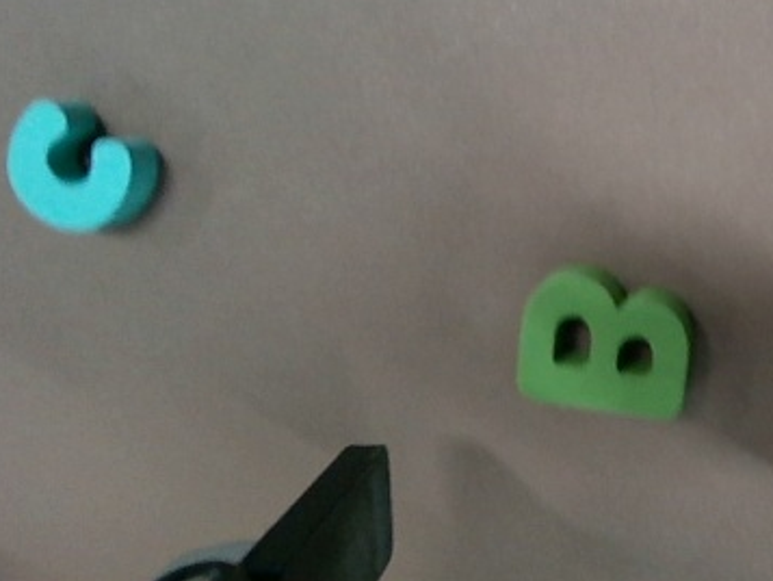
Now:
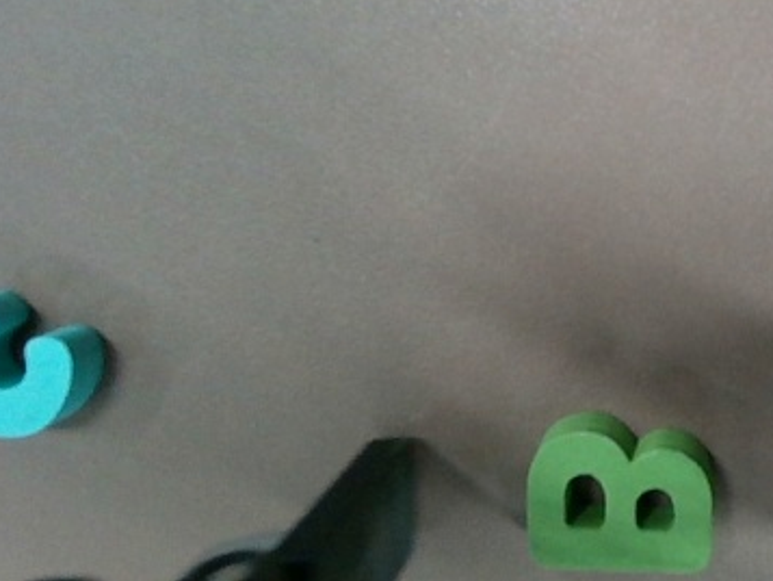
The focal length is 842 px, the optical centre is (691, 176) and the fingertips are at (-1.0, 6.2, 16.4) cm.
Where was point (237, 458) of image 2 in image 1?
[264, 278]
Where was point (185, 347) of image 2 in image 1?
[229, 168]
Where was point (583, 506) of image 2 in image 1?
[570, 346]
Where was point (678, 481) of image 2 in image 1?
[660, 333]
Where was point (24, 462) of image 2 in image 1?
[78, 260]
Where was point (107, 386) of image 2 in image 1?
[157, 197]
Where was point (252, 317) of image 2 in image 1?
[292, 152]
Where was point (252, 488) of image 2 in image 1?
[276, 310]
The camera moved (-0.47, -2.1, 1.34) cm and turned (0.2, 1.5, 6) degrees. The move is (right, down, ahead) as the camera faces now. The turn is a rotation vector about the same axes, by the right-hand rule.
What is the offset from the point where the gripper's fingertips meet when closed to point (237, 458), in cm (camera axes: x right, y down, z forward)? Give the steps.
Same point in image 1: (264, 278)
Lens distortion: small
Corrected for the turn = (264, 278) rotated by (-0.2, -1.5, -6) degrees = (249, 328)
Shift in y = 328 − 458 = -130 px
Pixels from centre = 328 − 176 = 152 px
Depth = (focal length × move down − pixels from centre × move ahead) / shift = (842 × (-2.1) − 152 × 1.34) / (-130) = (-1768.2 − 203.68) / (-130) = -1971.88 / (-130) = 15.2 cm
Right of the camera ≈ -8.3 cm
Down from the camera ≈ 5.2 cm
Offset = (right, down, depth) − fingertips = (-8.3, 5.2, 15.2) − (-1.0, 6.2, 16.4) = (-7.3, -1.0, -1.2) cm
Between the fingers? no
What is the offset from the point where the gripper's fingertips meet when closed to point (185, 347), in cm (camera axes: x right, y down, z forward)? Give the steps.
Same point in image 1: (229, 168)
Lens distortion: small
Corrected for the turn = (229, 168) rotated by (-0.2, -1.5, -6) degrees = (202, 221)
Shift in y = 221 − 347 = -126 px
Pixels from centre = 221 − 176 = 45 px
Depth = (focal length × move down − pixels from centre × move ahead) / shift = (842 × (-2.1) − 45 × 1.34) / (-126) = (-1768.2 − 60.3) / (-126) = -1828.5 / (-126) = 14.5 cm
Right of the camera = (x − centre x) × depth / focal length = (185 − 691) × 14.5 / 842 = -8.7 cm
Down from the camera = (y − centre y) × depth / focal length = (347 − 176) × 14.5 / 842 = 2.9 cm
Offset = (right, down, depth) − fingertips = (-8.7, 2.9, 14.5) − (-1.0, 6.2, 16.4) = (-7.7, -3.3, -1.9) cm
Between the fingers? no
